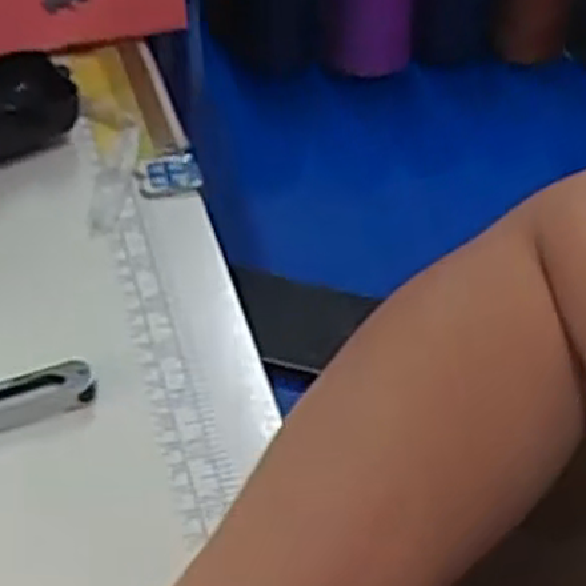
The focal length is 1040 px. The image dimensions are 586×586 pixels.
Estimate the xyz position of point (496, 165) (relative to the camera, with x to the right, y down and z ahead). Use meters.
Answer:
(0.211, -0.132, 1.071)

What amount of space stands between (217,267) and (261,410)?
8.5cm

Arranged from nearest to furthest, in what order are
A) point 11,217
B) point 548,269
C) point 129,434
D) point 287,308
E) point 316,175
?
point 548,269, point 129,434, point 11,217, point 287,308, point 316,175

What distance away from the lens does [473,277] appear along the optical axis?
350mm

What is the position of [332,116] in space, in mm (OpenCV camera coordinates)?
(35, -153, 912)

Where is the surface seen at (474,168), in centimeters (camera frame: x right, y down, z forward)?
(18.6, -12.7, 105.3)

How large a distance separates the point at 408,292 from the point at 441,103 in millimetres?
627

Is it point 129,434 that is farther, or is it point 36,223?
point 36,223

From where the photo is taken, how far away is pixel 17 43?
556 mm

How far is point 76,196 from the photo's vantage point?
0.47m

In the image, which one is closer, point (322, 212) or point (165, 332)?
point (165, 332)

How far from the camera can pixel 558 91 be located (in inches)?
40.45

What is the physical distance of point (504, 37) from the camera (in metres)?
0.93

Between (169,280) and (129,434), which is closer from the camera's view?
(129,434)

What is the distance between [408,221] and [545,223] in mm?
709

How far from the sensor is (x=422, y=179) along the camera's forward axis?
1.02 m

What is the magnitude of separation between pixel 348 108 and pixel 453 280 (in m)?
0.58

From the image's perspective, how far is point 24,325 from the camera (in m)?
0.41

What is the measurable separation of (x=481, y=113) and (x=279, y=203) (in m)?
0.21

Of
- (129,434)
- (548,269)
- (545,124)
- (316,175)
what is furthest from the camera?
(545,124)

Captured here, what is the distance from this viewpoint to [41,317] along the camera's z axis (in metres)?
0.41

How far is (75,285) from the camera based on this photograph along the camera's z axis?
425 millimetres

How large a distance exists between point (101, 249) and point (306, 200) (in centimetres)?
54.7
